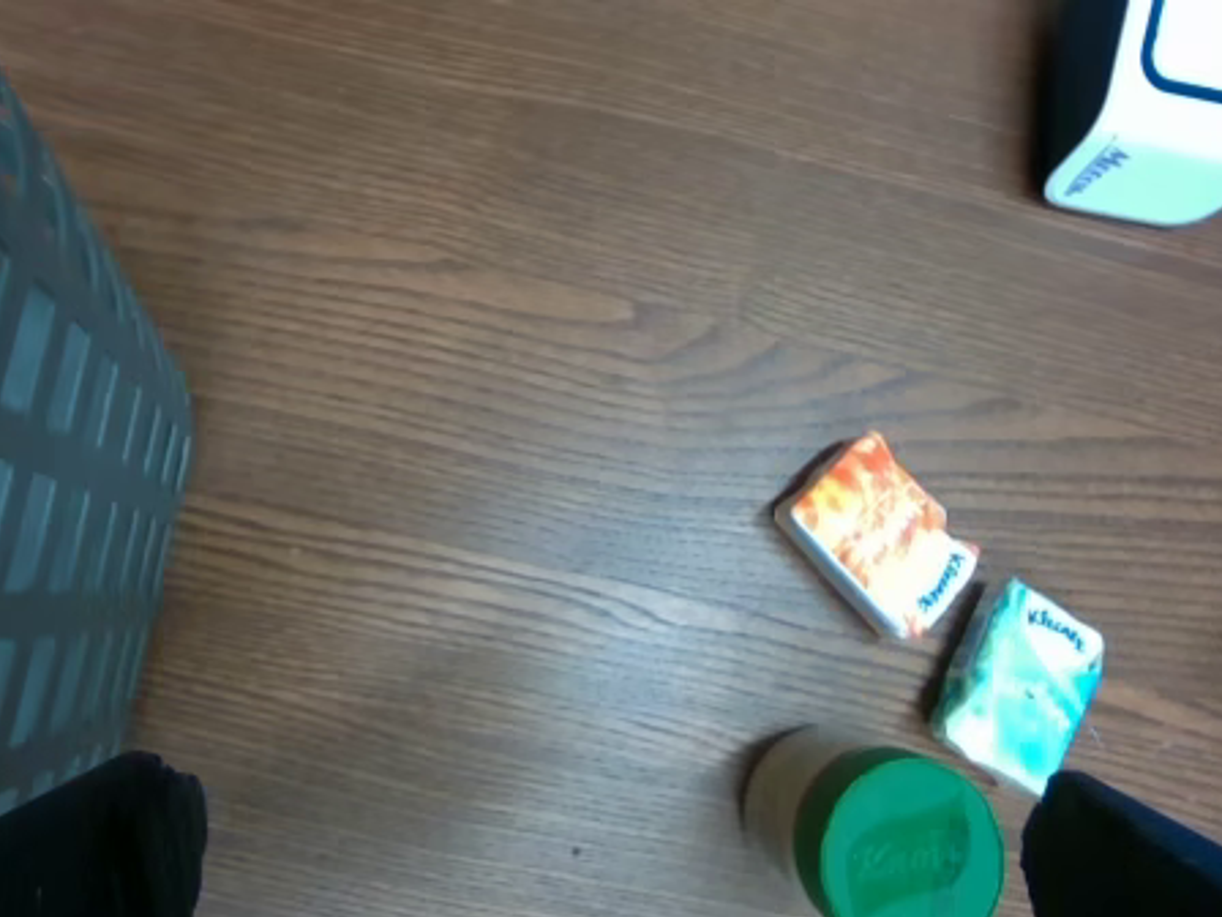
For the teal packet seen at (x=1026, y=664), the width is 57 millimeters.
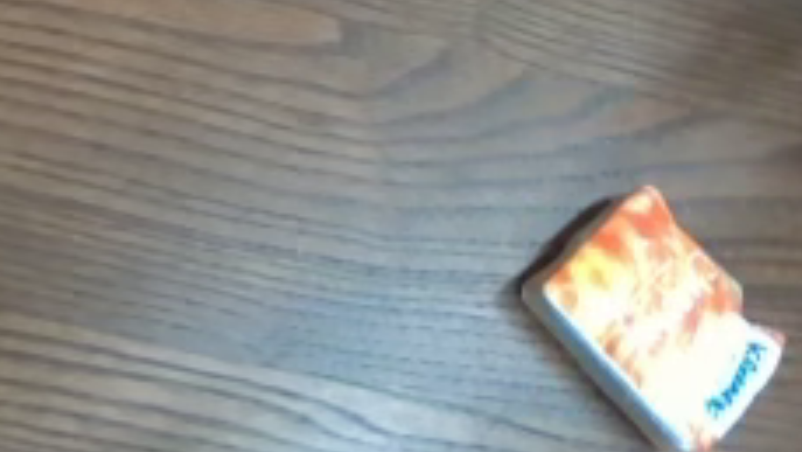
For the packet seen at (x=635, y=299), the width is 54 millimeters.
